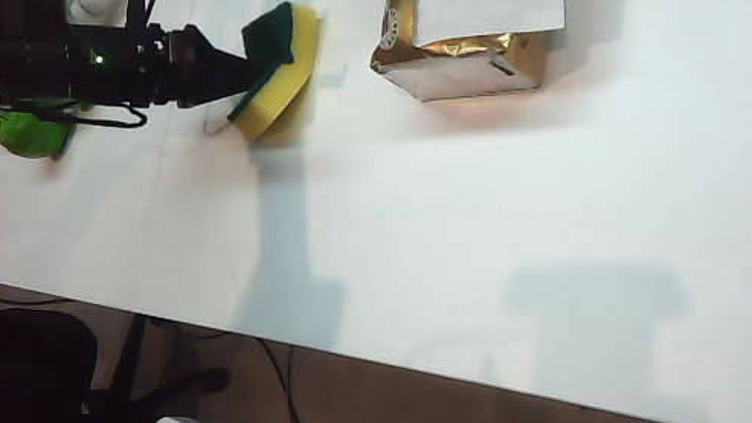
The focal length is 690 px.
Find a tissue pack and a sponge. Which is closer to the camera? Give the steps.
Tissue pack: at (488, 63), depth ≈ 38.7 cm
Sponge: at (281, 37), depth ≈ 57.3 cm
Comparison: 38.7 < 57.3
Closer to the camera: tissue pack
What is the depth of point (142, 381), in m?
2.149
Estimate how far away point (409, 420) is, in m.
1.425
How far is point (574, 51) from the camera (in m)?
0.402
